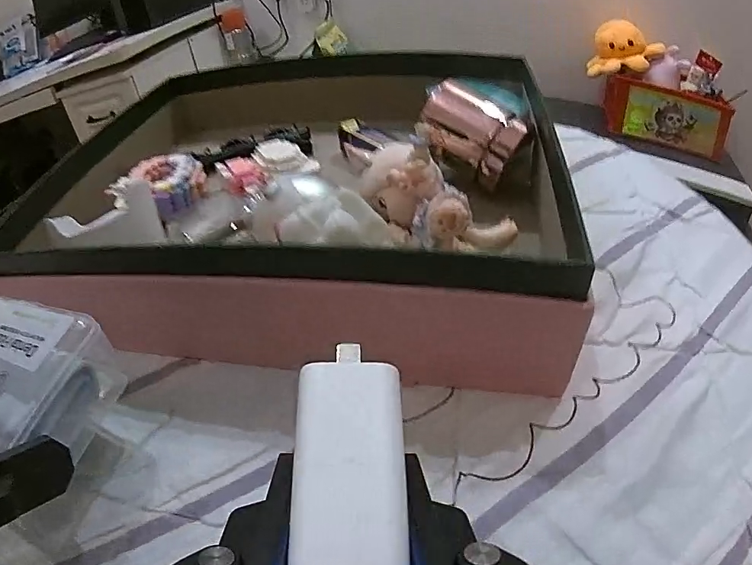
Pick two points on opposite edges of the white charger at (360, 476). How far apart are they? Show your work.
Physical size ≈ 2.3 cm
Edges: (291, 476), (406, 476)
Apparent size = 406 - 291 = 115 px
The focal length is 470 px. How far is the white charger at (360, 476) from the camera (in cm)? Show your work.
Distance = focal length * physical size / apparent size = 470 * 2.3 / 115 = 9.4 cm
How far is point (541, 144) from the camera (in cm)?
19.6
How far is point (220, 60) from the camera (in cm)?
118.0
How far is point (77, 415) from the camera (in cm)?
12.9
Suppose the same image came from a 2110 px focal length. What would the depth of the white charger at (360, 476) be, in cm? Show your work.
Distance = focal length * physical size / apparent size = 2110 * 2.3 / 115 = 42.2 cm
